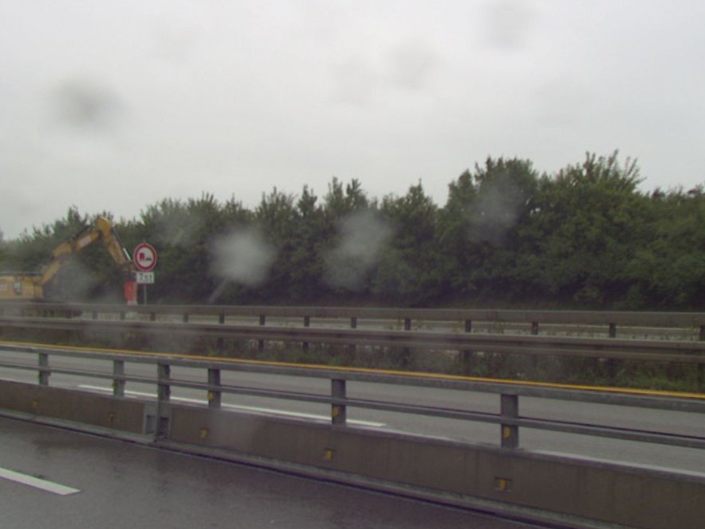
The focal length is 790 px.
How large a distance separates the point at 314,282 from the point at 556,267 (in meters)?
15.6

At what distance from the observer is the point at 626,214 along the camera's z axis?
1473 inches

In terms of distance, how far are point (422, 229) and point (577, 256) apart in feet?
31.3

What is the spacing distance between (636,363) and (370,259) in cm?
3314

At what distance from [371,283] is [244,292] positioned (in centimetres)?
979

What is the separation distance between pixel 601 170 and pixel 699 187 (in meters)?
4.52

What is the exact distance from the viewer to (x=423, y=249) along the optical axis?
4520 cm

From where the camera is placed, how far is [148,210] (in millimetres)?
60366

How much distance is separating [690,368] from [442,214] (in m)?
30.4

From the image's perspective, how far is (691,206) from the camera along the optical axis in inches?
1488

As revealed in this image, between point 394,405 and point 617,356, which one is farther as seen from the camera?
point 617,356

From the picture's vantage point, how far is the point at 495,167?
139 ft

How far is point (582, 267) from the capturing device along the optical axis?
123 feet

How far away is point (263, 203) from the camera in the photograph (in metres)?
52.5

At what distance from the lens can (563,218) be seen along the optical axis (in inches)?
1595

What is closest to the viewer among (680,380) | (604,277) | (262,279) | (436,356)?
(680,380)

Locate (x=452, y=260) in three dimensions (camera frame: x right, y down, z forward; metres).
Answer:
(5.37, -0.17, 42.95)

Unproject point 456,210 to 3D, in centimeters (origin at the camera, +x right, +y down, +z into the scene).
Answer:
(538, -269, 4153)

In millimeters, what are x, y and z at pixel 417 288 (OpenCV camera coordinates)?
(3574, 1296, 43701)

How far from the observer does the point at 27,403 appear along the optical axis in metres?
9.10

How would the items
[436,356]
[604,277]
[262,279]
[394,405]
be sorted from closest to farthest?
[394,405] → [436,356] → [604,277] → [262,279]

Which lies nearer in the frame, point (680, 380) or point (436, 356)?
point (680, 380)

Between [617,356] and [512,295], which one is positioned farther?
[512,295]
